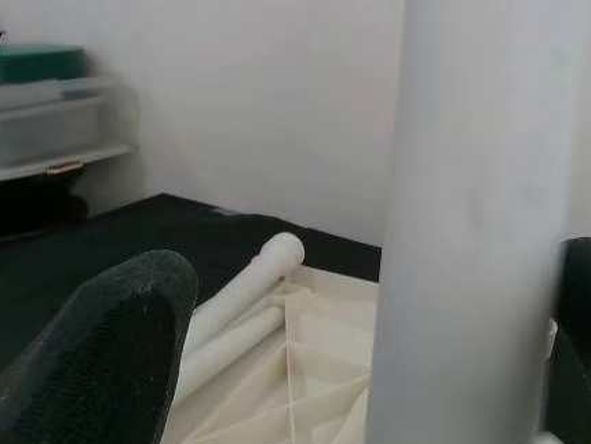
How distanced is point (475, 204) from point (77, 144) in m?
1.037

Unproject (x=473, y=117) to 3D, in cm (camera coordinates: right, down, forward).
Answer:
(2.7, -1.6, 8.4)

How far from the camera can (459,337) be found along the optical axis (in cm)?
8.8

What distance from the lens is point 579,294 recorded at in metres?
0.083

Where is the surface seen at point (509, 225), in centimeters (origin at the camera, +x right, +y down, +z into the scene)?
(3.3, 0.1, 8.5)

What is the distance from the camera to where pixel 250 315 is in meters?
0.608

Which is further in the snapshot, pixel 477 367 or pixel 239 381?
pixel 239 381

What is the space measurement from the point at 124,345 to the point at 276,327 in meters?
0.543

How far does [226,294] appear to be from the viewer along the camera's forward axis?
619mm

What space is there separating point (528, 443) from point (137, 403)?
6.3cm

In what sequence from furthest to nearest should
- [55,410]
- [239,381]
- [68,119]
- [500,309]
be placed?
[68,119]
[239,381]
[500,309]
[55,410]

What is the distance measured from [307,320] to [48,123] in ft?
2.047

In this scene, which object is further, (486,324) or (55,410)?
(486,324)

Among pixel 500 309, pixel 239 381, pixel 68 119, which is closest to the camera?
pixel 500 309

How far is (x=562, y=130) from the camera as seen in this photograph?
86mm

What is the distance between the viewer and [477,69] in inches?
3.28

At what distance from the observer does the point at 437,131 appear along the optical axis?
0.089 meters

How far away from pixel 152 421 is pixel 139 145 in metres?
1.082

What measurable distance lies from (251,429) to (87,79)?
78.9 cm

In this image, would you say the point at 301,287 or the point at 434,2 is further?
the point at 301,287

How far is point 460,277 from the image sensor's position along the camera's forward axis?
0.087m

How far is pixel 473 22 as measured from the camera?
0.084 m

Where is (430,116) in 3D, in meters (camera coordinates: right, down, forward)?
(0.022, -0.017, 0.091)
